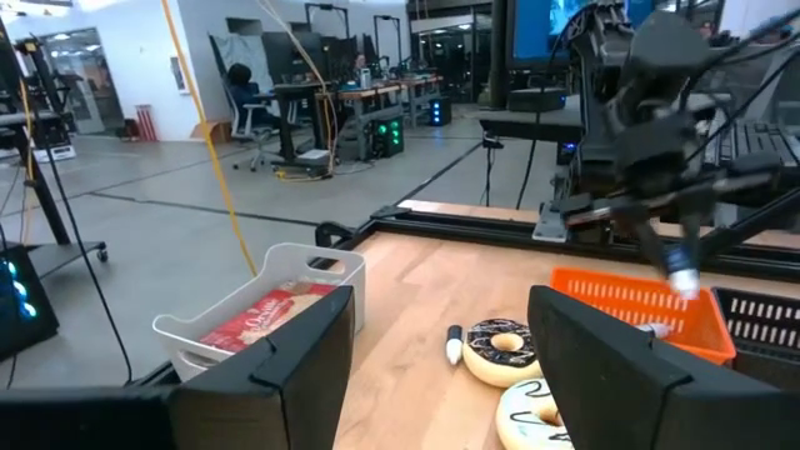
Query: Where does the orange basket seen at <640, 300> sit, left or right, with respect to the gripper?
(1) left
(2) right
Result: 2
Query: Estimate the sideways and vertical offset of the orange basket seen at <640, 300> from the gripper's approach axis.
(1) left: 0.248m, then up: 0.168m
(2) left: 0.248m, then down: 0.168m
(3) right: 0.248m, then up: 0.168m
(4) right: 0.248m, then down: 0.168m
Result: 4
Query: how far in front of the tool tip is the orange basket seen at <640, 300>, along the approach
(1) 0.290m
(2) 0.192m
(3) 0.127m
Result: 1
